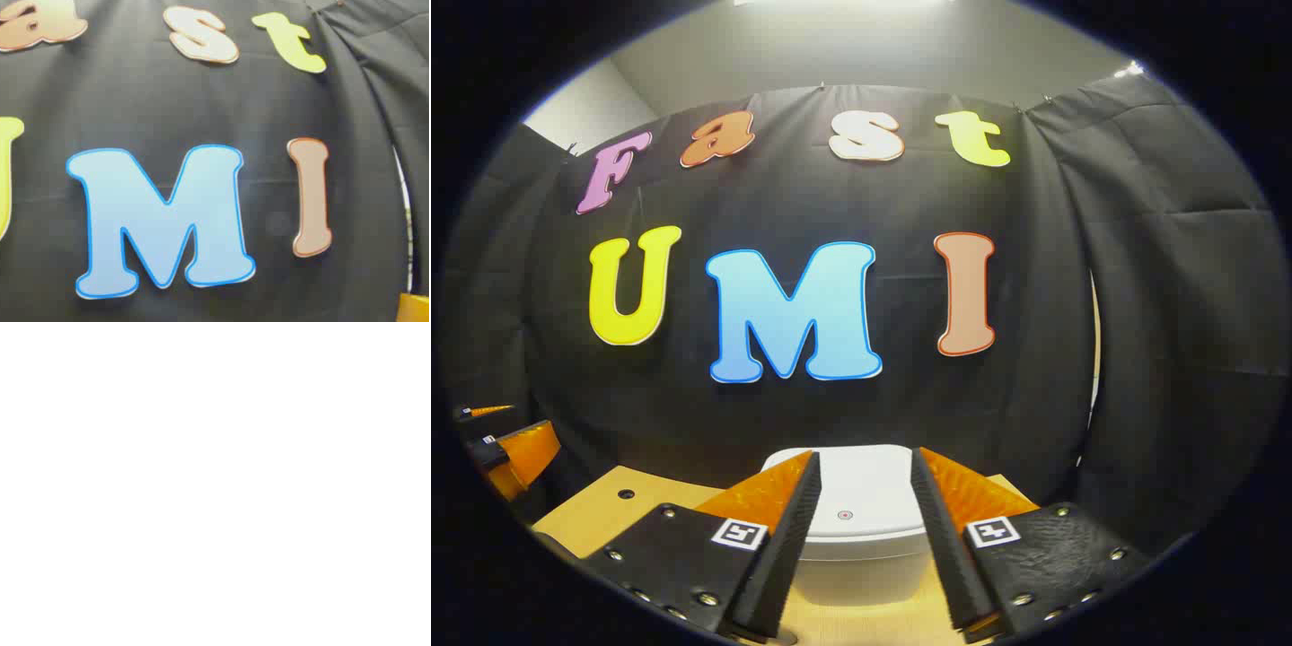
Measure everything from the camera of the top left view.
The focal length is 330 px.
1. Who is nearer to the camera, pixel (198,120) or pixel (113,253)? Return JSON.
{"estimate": "pixel (113,253)"}
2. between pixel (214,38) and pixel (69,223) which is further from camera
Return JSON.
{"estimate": "pixel (214,38)"}
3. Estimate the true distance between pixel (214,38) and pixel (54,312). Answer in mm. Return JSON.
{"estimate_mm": 716}
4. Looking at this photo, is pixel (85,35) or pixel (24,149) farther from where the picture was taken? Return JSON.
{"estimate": "pixel (85,35)"}
